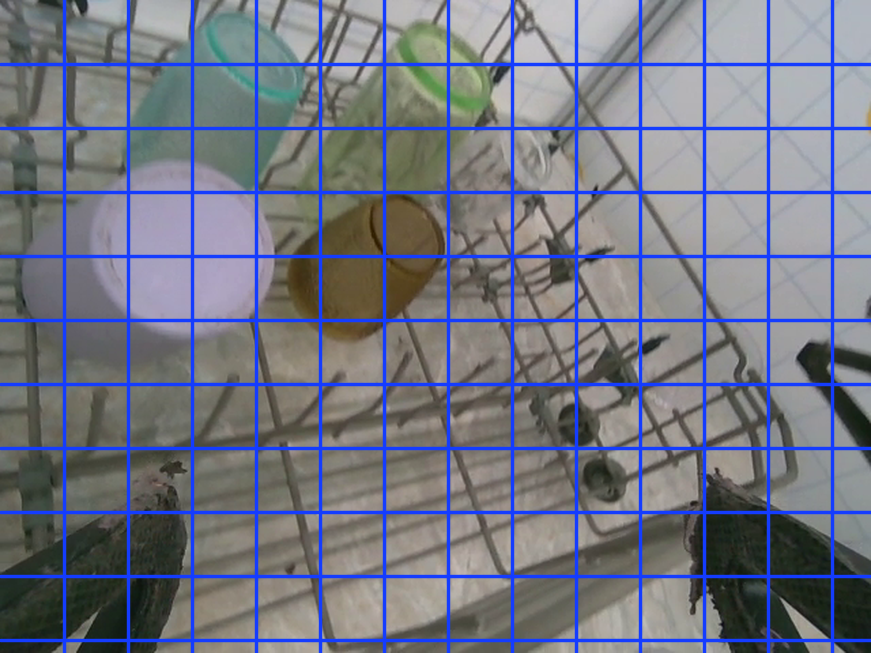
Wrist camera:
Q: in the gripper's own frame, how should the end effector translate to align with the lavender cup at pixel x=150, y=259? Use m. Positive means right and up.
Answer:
(-0.094, 0.014)
